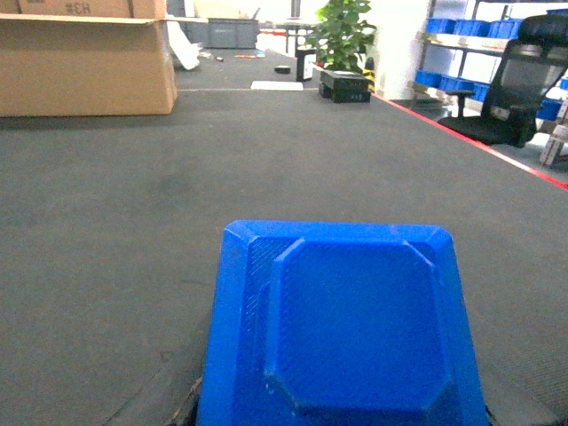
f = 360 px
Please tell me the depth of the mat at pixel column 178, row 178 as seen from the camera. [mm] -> Its depth is about 679 millimetres.
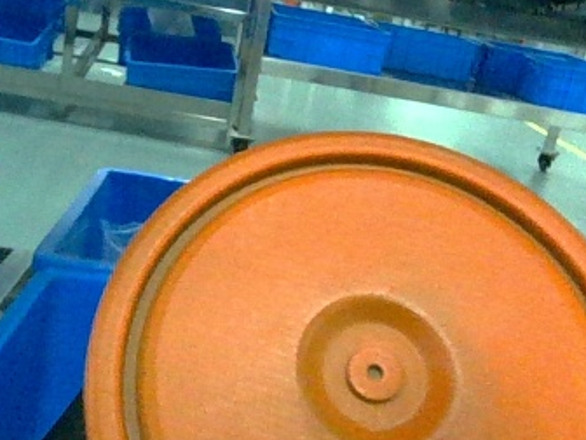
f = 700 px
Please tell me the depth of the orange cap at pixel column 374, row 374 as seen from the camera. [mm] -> Its depth is about 65 millimetres.
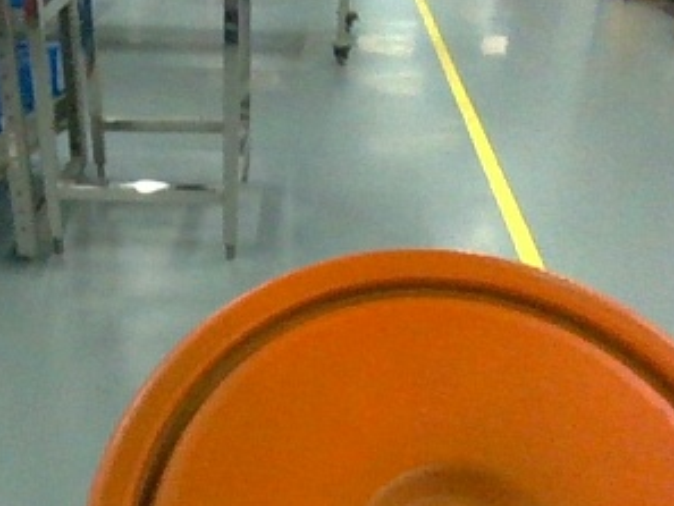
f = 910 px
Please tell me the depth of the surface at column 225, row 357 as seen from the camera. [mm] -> Its depth is about 68 millimetres.
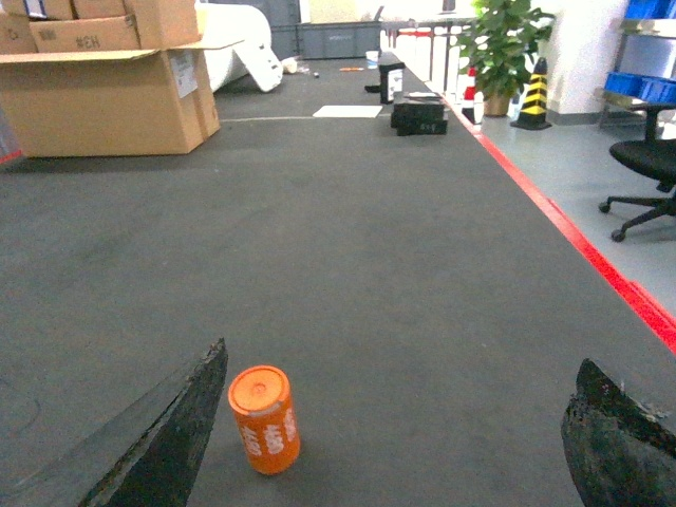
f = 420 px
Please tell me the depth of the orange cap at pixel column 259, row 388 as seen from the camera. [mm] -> Its depth is about 322 millimetres.
